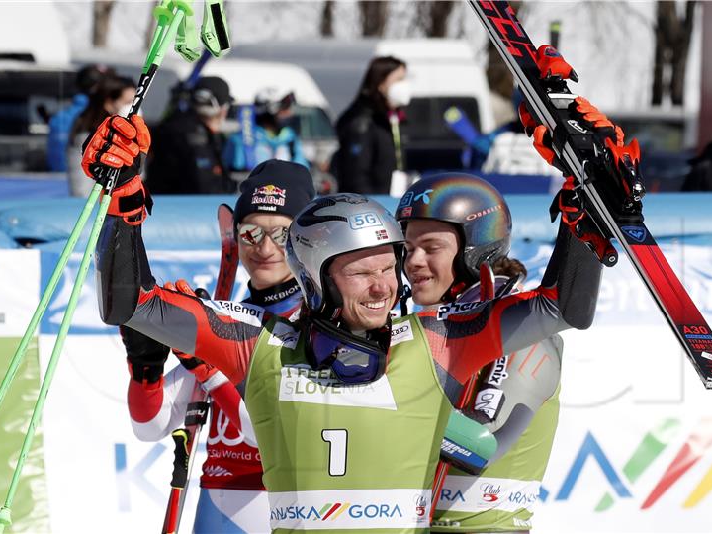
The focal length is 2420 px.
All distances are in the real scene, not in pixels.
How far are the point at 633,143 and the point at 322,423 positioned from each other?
1.13 m

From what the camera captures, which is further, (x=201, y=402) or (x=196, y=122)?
(x=196, y=122)

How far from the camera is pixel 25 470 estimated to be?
11.5m

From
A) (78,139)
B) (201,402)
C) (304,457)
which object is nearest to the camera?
(304,457)

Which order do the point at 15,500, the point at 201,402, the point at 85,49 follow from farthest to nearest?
the point at 85,49 → the point at 15,500 → the point at 201,402

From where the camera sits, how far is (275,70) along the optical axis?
31912 millimetres

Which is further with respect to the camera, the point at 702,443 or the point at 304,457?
the point at 702,443

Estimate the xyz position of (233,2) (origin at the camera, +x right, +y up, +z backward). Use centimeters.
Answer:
(-263, 570, -5205)

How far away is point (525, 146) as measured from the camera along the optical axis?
64.9 ft

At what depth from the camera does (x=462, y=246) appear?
27.4 ft

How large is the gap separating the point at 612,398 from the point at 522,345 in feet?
16.8

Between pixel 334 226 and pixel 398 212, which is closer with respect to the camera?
pixel 334 226

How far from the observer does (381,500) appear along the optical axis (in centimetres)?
649

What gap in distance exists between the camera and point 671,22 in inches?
2222

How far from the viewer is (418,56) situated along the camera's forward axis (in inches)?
1370

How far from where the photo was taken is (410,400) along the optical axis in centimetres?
659

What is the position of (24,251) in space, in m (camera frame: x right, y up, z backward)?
(-1.63, 0.08, -11.89)

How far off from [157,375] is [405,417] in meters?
1.76

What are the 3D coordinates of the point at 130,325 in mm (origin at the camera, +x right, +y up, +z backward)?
(-612, -159, -6546)

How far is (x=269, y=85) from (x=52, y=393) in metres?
20.0

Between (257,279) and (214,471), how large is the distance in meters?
0.70

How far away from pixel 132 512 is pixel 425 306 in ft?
10.9
